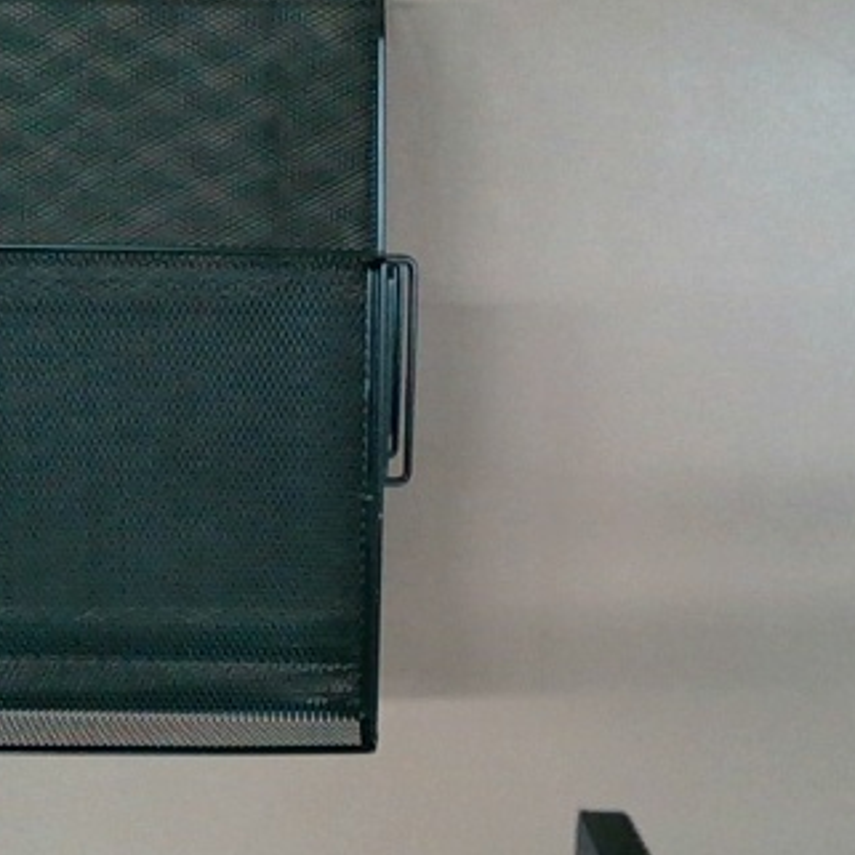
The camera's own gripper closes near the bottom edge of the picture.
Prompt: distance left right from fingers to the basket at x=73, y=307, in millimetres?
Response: 127 millimetres left

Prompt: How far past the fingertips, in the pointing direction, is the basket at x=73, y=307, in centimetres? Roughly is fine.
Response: 38 centimetres

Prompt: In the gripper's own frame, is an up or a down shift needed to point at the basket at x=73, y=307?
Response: up

